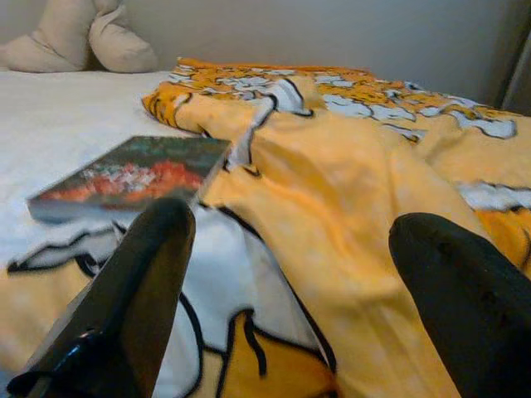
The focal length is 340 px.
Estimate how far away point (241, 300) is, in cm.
23.2
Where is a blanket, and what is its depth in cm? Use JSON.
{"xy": [348, 190], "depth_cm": 26.1}
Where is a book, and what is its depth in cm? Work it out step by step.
Location: (133, 176)
Edges: (32, 216), (225, 141)
Size in the image = sqrt((225 - 32)^2 + (216 - 141)^2) = 207 px
Real size ≈ 22.8 cm
Distance = focal length * real size / size in the image = 340 * 22.8 / 207 = 37.4 cm
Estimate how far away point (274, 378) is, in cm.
22.5
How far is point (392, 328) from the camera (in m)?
0.214
